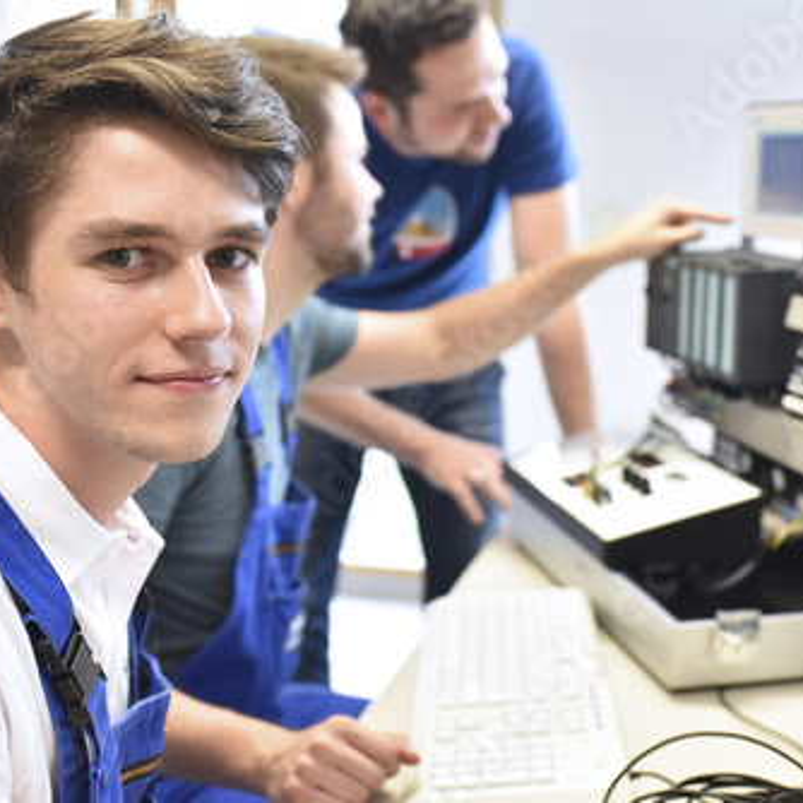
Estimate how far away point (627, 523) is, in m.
1.243
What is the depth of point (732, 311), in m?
1.354
